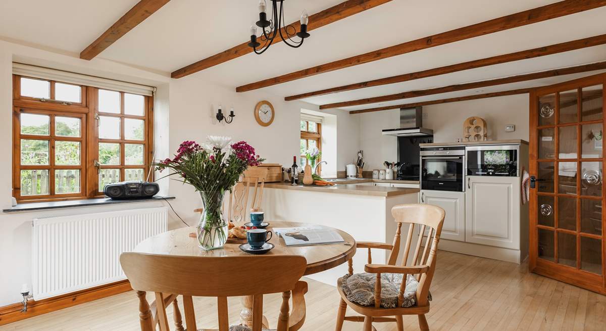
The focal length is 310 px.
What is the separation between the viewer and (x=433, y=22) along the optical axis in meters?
2.21

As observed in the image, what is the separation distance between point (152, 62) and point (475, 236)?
419 centimetres

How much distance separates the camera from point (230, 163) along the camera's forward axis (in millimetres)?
1381

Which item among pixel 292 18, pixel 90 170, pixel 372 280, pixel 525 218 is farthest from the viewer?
pixel 525 218

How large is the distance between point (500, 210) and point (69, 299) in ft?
14.8

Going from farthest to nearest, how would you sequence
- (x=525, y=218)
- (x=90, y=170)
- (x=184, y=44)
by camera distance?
(x=525, y=218) > (x=90, y=170) > (x=184, y=44)

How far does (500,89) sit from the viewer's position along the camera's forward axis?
425 cm

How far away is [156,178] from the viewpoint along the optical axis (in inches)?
140

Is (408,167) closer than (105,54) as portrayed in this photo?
No

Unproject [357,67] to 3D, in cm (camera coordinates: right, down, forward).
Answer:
(58, -103, 330)

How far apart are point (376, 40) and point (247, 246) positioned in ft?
6.41

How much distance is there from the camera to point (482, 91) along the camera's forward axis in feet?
14.2

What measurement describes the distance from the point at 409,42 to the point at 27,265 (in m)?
3.60

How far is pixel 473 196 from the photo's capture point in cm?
396

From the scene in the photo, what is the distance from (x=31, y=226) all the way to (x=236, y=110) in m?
2.35

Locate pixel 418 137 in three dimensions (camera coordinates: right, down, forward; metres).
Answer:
(2.01, -0.49, 5.45)

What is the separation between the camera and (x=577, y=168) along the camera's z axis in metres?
2.89

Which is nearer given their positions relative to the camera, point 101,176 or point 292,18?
point 292,18

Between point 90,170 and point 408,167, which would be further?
point 408,167

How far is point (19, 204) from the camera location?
261 centimetres

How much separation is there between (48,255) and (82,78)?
5.31 ft

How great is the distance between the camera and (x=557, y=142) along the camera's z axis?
3.05 metres

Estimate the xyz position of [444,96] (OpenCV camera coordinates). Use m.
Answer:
(2.11, -1.02, 4.66)
